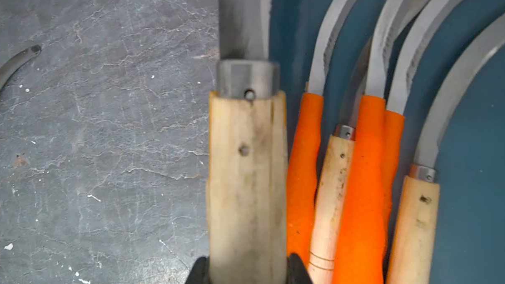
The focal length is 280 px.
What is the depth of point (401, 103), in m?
0.192
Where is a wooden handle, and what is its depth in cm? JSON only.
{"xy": [247, 231], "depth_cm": 7.0}
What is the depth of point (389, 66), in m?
0.199
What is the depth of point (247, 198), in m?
0.069
